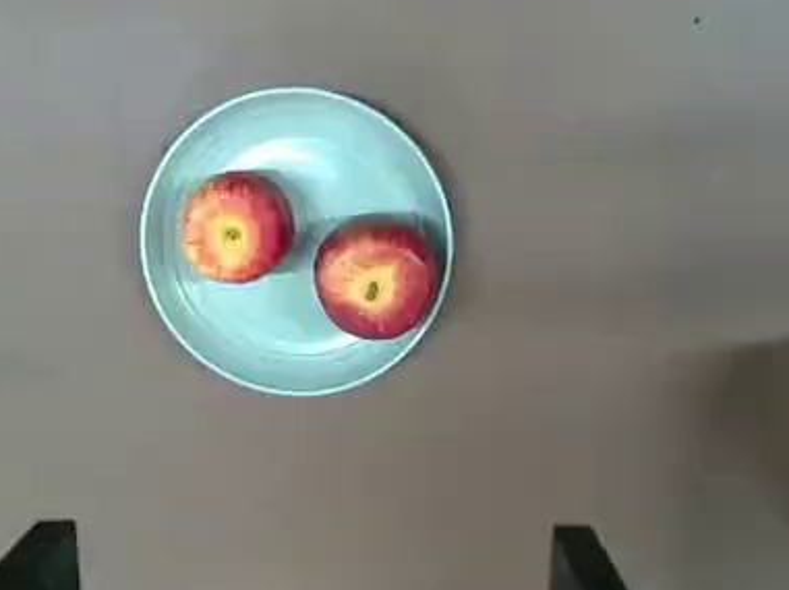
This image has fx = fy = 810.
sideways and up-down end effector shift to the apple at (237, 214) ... Left 70 millimeters, up 47 millimeters.
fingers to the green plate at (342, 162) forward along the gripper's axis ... 376 millimeters.
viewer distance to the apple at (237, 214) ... 470 millimeters.
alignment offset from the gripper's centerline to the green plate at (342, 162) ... Left 11 millimeters, up 77 millimeters.
